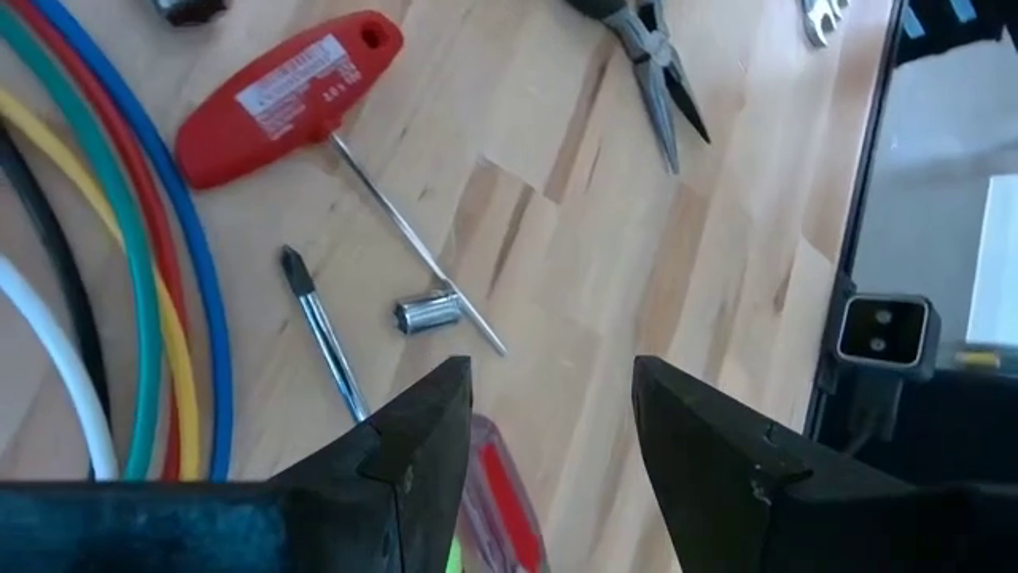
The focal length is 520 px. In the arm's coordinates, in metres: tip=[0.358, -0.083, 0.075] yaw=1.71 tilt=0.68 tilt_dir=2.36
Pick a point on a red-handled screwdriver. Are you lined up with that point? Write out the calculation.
Red-handled screwdriver: at (287, 96)
Where the gripper would land, going straight down: (410, 354)
Offset right in the image ≈ -0.044 m
Offset up in the image ≈ 0.075 m
Image right, in the arm's axes = (cos(yaw), sin(yaw)) = (cos(1.71), sin(1.71)) = (-0.139, 0.990)
Image up, in the arm's axes = (-sin(yaw), cos(yaw)) = (-0.990, -0.139)
Move = offset right × image right + offset up × image up = -0.044 × (-0.139, 0.990) + 0.075 × (-0.990, -0.139) = (-0.068, -0.054) m
Target = tip + move = (0.358, -0.083) + (-0.068, -0.054) = (0.290, -0.137) m
Length of the move = √((-0.068)² + (-0.054)²) = 0.087 m
Lined up (within 0.02 m)? 0.087 ≥ 0.02, so no
